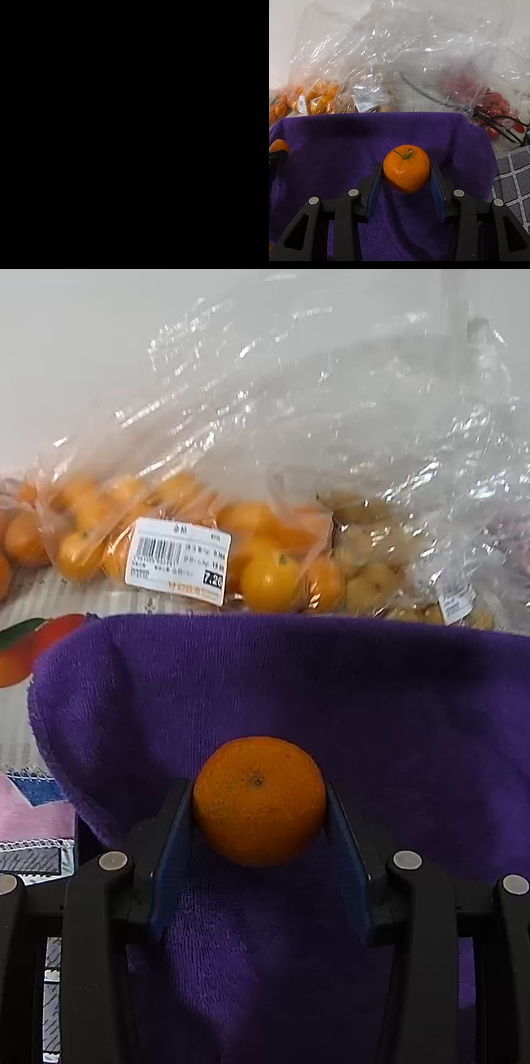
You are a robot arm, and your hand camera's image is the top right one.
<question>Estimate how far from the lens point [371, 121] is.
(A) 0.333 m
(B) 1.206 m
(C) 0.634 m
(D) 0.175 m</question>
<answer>D</answer>
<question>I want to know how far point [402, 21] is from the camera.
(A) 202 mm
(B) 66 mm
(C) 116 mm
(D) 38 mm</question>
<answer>C</answer>
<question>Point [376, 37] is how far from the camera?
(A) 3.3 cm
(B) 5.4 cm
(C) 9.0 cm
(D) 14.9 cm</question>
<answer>D</answer>
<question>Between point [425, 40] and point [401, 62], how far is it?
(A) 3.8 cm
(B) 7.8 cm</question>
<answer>A</answer>
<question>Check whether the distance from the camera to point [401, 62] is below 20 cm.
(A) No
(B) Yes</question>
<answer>B</answer>
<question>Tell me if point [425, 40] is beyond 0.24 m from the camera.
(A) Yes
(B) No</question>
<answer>B</answer>
